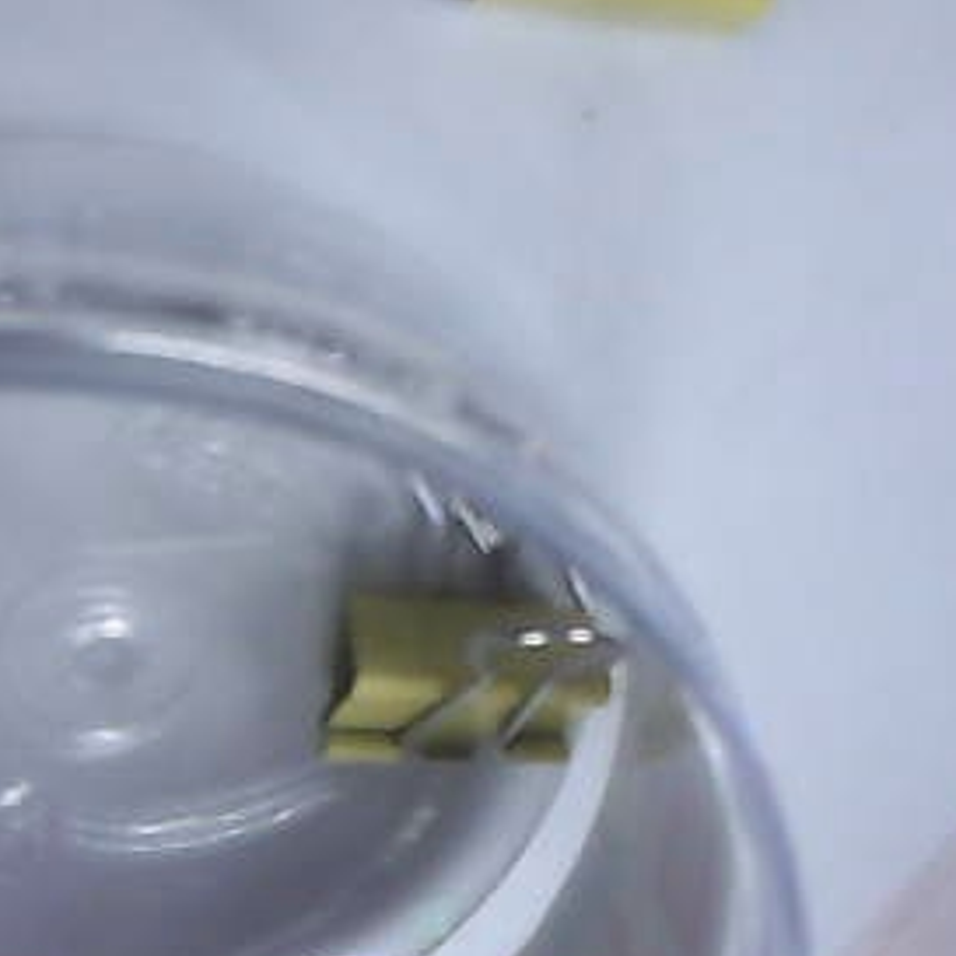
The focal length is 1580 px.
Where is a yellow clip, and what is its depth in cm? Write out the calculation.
Pixel: (456, 677)
Opposite edges: (350, 678), (609, 689)
Apparent size = √((609 − 350)² + (689 − 678)²) = 259 px
Physical size ≈ 2.6 cm
Distance from the camera = focal length × physical size ÷ apparent size = 1580 × 2.6 ÷ 259 = 15.9 cm
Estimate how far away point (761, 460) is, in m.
0.17
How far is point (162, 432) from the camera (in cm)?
14.4
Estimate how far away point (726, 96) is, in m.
0.15
